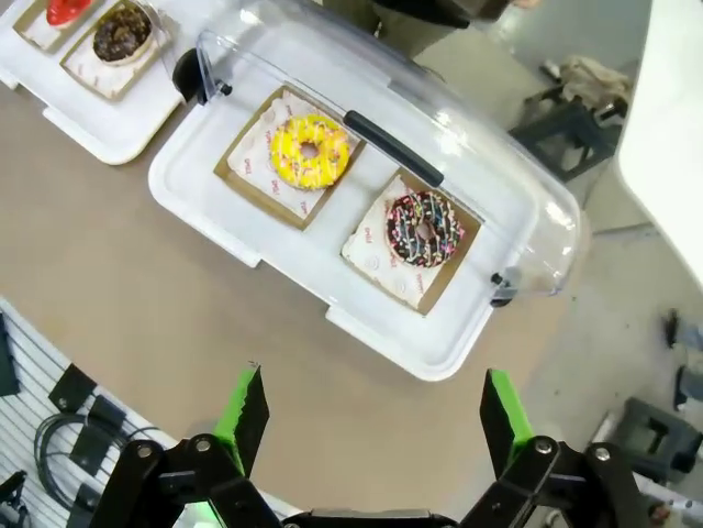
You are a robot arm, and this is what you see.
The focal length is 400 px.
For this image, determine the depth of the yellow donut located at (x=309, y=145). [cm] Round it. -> 46
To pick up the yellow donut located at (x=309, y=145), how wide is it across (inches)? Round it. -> 4
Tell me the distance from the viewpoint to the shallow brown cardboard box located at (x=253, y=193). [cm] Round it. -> 46
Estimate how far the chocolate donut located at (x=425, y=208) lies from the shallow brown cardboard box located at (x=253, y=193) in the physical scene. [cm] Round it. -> 21
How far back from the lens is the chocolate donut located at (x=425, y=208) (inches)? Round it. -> 18
